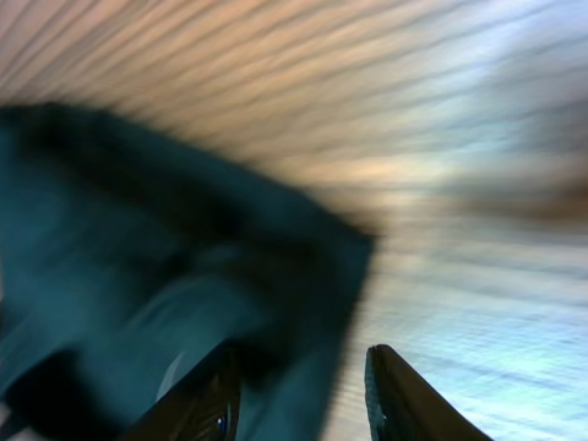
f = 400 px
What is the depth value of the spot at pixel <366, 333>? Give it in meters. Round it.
It's roughly 0.15 meters from the lens.

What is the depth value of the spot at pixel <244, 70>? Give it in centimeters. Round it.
I'd say 15 centimeters.

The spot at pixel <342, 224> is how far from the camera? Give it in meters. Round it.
0.15 meters.

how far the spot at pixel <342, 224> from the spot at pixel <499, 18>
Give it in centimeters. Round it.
Close to 8 centimeters.

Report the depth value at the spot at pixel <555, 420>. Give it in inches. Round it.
Around 5 inches.

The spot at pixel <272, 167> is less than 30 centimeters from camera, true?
yes

